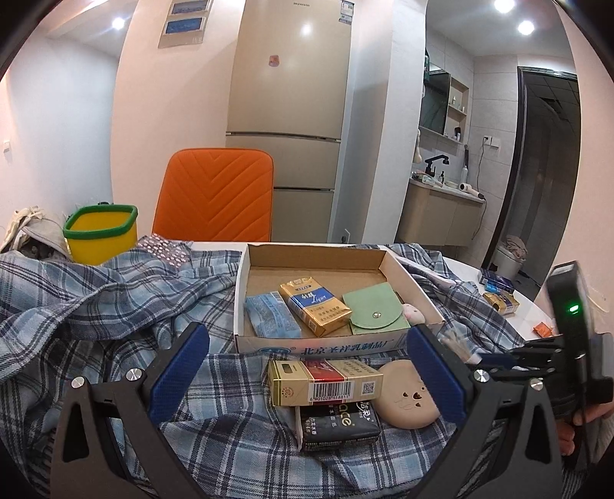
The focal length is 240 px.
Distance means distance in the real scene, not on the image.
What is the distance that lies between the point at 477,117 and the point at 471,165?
492 mm

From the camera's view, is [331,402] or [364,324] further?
[364,324]

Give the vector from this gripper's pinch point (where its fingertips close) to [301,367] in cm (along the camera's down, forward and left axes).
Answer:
(5.8, 5.1, 0.3)

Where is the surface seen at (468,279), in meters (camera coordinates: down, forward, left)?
(0.052, 0.437, -0.365)

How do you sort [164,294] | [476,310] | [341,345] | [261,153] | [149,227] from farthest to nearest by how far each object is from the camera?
[149,227] → [261,153] → [476,310] → [164,294] → [341,345]

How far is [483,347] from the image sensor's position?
0.805ft

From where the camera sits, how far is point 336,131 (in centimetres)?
96.7

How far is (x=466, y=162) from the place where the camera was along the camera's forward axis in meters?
1.686

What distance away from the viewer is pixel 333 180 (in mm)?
1084

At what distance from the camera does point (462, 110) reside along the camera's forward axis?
1441mm

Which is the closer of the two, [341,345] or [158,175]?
[341,345]

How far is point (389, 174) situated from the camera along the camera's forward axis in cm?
119.9

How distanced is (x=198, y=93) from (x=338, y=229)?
53.80 inches

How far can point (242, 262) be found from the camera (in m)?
0.304

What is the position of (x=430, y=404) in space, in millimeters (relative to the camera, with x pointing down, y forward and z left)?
(138, 165, -116)

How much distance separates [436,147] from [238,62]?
65.05 inches

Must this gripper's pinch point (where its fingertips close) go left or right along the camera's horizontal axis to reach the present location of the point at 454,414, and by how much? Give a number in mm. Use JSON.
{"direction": "right", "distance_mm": 52}

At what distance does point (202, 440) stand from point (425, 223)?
1566 mm

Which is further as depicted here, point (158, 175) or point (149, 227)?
point (149, 227)

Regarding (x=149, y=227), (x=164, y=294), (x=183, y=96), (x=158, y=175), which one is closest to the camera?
(x=164, y=294)

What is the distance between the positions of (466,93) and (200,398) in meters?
2.524

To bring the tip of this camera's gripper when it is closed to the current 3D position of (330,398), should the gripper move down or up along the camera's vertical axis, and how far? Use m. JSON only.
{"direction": "down", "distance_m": 0.072}

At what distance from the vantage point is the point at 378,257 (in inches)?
15.73

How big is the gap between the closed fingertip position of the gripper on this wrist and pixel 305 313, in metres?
0.141

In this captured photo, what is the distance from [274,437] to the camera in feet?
0.492

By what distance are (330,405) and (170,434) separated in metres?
0.134

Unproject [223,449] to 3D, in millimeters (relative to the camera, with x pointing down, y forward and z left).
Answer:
(152, 130, 64)
